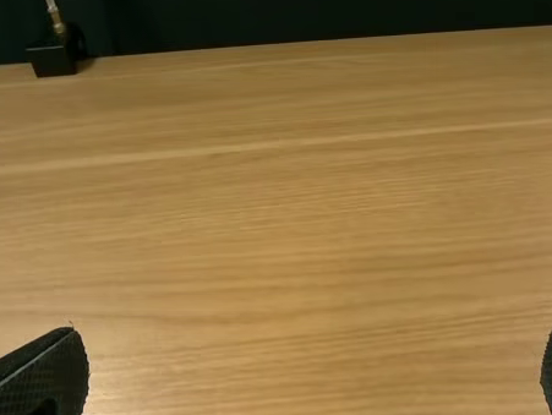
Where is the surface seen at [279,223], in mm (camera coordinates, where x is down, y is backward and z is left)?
(11, -333, -3)

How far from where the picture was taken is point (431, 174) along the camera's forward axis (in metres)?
0.361

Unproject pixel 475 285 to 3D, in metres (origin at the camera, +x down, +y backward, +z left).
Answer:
(0.047, -0.278, -0.119)

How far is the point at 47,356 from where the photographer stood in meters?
0.087

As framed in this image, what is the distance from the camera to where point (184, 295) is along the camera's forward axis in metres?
0.292

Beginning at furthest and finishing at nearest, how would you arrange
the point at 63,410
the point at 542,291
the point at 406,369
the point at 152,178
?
1. the point at 152,178
2. the point at 542,291
3. the point at 406,369
4. the point at 63,410

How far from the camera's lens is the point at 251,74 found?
0.521 m

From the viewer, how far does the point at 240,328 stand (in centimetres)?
27.1

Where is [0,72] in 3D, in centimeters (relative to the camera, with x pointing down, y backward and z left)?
(-16.1, -57.5, 32.6)

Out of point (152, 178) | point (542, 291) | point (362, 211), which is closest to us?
point (542, 291)

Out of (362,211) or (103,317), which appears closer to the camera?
(103,317)

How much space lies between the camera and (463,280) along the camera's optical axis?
0.281 meters

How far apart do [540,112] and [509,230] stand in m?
0.175

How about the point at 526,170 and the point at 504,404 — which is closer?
the point at 504,404

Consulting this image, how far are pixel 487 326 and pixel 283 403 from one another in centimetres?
11.8

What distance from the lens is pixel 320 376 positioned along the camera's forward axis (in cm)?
24.4

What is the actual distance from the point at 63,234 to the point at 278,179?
159mm

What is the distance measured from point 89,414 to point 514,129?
14.91 inches

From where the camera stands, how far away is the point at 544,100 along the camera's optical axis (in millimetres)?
431

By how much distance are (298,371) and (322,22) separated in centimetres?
53.5

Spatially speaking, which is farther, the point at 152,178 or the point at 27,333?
the point at 152,178

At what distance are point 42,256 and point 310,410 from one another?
20.8 cm

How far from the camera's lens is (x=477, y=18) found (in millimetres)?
637
